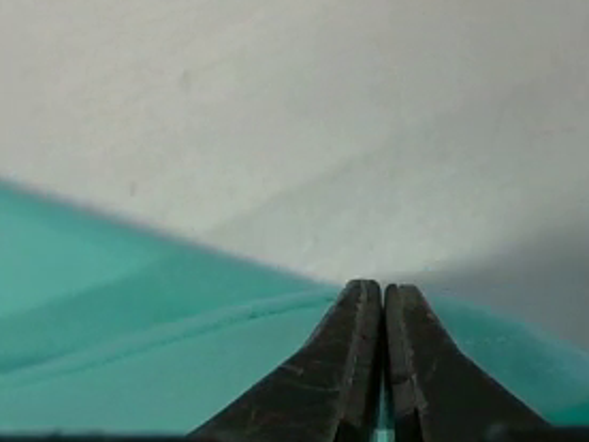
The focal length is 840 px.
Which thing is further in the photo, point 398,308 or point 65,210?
point 65,210

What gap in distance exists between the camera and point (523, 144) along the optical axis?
0.243m

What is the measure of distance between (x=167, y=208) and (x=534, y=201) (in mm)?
114

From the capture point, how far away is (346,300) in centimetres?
13.2

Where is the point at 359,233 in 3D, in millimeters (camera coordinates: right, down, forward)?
(20, 4, 254)

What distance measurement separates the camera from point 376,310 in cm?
13.5

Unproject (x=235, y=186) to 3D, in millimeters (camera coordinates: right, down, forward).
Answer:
(-18, -11, 265)

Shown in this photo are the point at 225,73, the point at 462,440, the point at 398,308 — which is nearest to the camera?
the point at 462,440

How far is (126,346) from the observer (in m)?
0.271

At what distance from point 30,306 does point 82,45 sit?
0.086 m

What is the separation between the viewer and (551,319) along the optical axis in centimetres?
23.8

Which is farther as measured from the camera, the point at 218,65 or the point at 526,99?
the point at 218,65

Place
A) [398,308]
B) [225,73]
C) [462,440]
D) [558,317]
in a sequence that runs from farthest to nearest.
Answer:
[225,73] → [558,317] → [398,308] → [462,440]

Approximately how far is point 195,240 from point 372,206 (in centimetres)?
5.7

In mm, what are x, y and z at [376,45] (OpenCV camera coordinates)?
(26, -54, 256)

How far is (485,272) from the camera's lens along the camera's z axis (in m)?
0.243

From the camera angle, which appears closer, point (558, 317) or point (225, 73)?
point (558, 317)

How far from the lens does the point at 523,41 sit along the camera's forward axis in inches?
9.63

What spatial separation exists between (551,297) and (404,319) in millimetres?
132

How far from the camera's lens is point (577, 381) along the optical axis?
0.232m

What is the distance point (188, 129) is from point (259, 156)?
2.5 cm

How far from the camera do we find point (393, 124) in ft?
0.831

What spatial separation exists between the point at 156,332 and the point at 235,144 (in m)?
0.063
